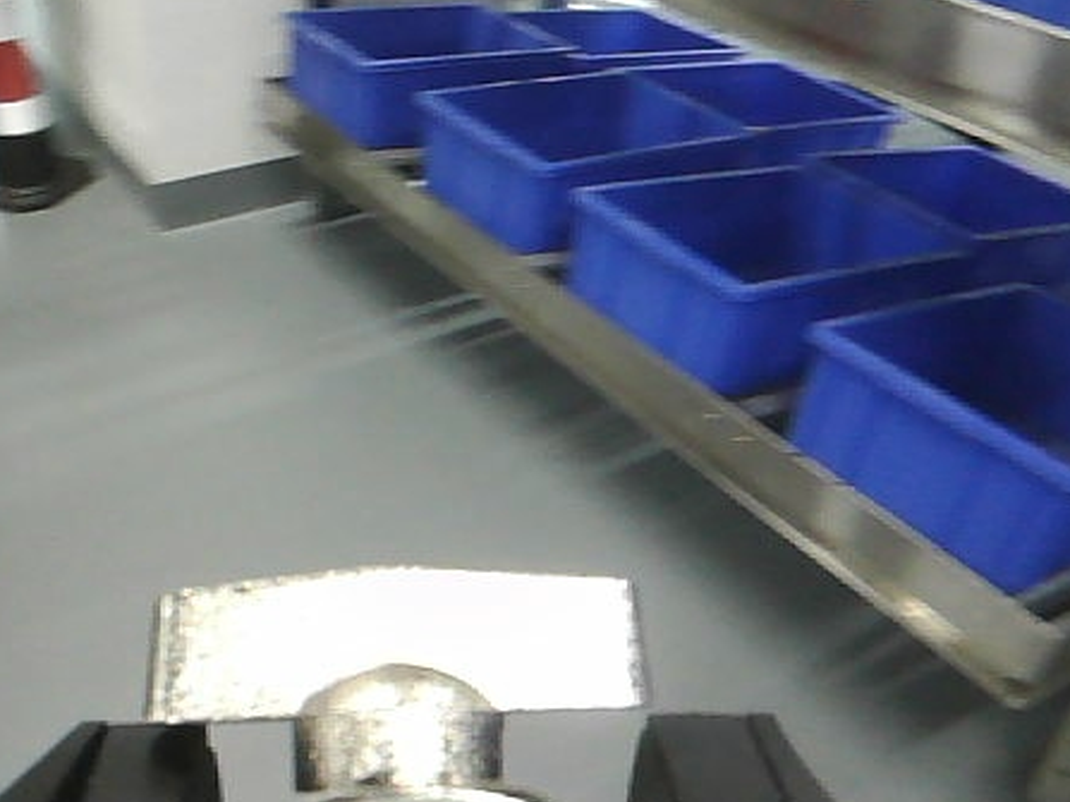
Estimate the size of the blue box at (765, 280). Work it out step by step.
Real size ≈ 50.9 cm
Endpoints: (584, 299), (965, 260)
Apparent size = √((965 − 584)² + (299 − 260)²) = 383 px
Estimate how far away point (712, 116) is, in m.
1.975
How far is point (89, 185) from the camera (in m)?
2.758
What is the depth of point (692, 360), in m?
1.526
